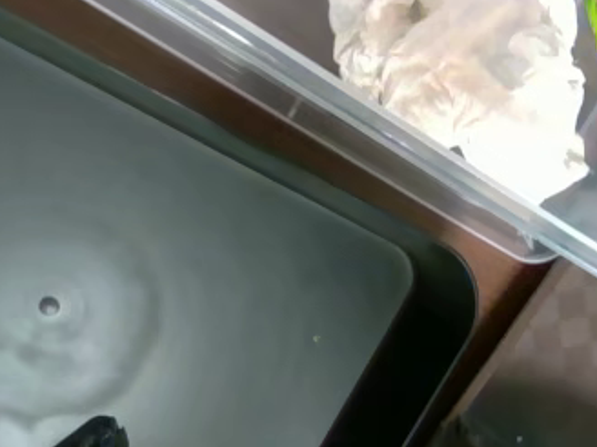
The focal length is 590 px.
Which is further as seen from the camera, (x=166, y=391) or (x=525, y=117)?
(x=166, y=391)

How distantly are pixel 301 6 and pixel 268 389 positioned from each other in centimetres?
15.0

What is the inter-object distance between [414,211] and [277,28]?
87 millimetres

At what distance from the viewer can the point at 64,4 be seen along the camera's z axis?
0.206m

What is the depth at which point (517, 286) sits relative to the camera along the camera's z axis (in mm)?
245

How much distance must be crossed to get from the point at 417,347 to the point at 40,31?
17.9 centimetres

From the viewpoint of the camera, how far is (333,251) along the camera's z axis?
23.5cm

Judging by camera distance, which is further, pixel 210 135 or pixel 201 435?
pixel 201 435

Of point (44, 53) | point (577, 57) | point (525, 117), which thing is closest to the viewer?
point (525, 117)

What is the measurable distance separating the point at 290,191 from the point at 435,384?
89mm

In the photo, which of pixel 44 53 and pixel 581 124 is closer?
pixel 44 53

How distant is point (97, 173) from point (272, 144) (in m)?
0.066

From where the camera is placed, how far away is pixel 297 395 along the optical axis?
243mm

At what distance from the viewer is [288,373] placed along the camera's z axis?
0.241 m

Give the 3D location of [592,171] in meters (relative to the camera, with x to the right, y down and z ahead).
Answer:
(0.116, -0.020, 0.237)

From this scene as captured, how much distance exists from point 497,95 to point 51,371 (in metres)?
0.191

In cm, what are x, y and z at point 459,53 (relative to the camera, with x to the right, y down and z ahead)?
(4.5, -4.8, 17.0)

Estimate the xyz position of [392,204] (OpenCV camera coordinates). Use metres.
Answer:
(0.036, -0.007, 0.234)

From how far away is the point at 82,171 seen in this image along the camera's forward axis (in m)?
0.219

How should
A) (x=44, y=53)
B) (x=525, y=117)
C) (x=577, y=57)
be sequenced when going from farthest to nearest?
(x=577, y=57), (x=44, y=53), (x=525, y=117)

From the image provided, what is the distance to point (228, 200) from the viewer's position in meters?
0.227

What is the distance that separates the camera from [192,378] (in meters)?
0.236

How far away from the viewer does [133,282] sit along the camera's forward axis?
22.8cm
